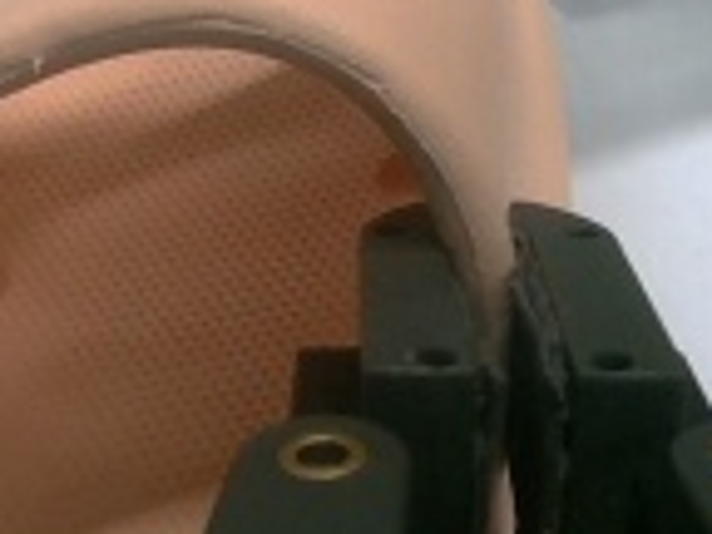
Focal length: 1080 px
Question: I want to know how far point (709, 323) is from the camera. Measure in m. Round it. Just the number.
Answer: 0.19

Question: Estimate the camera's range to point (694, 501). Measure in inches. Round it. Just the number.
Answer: 3

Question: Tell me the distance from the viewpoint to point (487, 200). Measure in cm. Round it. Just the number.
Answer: 10

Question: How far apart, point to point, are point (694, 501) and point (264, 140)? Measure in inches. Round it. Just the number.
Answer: 4

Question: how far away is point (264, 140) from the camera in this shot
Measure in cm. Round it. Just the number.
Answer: 16

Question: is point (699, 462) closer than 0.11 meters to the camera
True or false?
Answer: true

